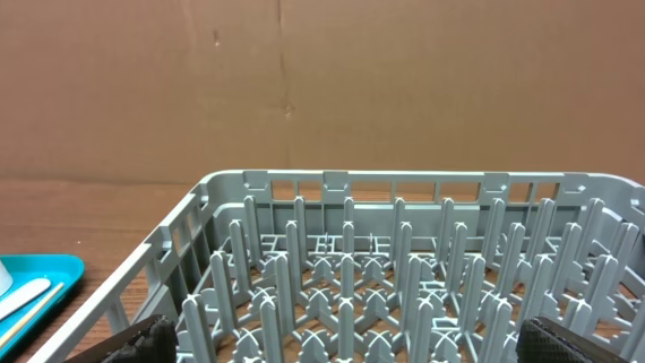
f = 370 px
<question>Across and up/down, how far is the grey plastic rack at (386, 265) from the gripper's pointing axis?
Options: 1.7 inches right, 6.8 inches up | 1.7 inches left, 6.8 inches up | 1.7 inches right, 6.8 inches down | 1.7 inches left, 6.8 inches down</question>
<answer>1.7 inches right, 6.8 inches down</answer>
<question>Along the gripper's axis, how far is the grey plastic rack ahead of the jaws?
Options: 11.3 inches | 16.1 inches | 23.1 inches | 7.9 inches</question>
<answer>11.3 inches</answer>
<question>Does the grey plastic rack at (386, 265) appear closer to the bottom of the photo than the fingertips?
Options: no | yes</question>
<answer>no</answer>
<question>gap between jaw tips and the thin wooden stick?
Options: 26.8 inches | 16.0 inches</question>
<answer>16.0 inches</answer>
